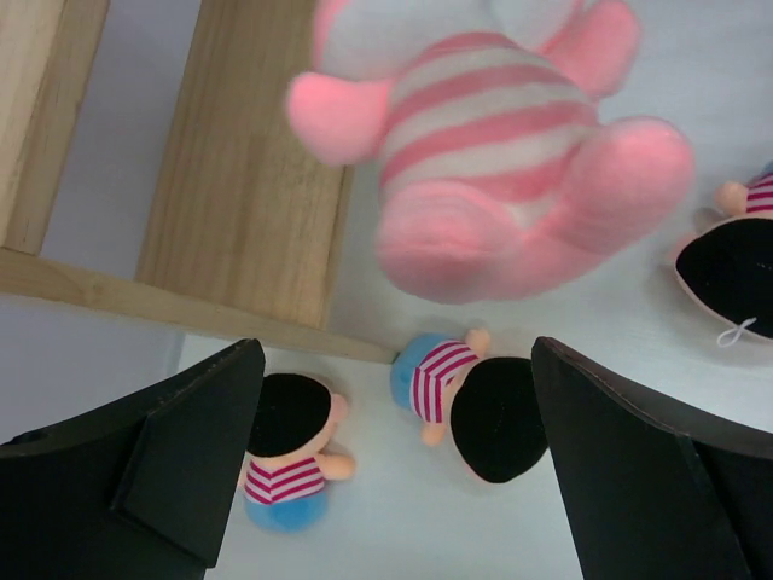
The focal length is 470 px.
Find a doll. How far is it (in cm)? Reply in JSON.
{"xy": [285, 471], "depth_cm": 49.4}
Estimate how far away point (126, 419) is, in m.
0.085
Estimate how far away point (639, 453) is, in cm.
8.3
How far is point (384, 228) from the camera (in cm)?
13.4
